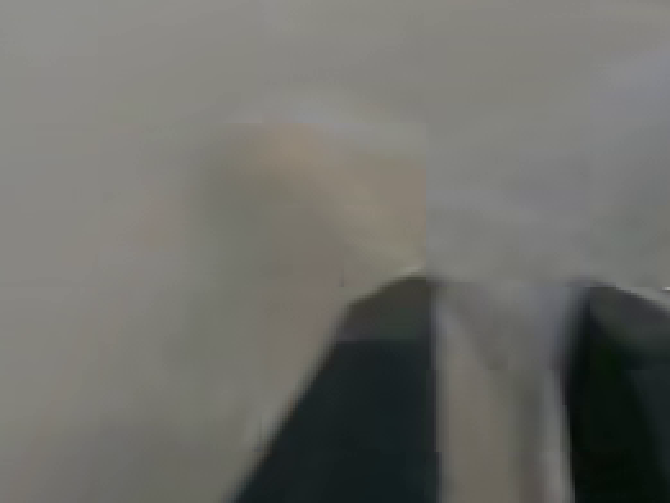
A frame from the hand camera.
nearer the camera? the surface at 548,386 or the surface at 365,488 The surface at 365,488 is the nearer one.
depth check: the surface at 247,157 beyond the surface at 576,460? yes
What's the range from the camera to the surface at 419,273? It's 11.1 cm away.
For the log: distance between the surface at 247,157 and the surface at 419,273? 3.9 cm or so.
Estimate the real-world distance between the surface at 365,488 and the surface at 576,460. It comes to 2.4 cm.
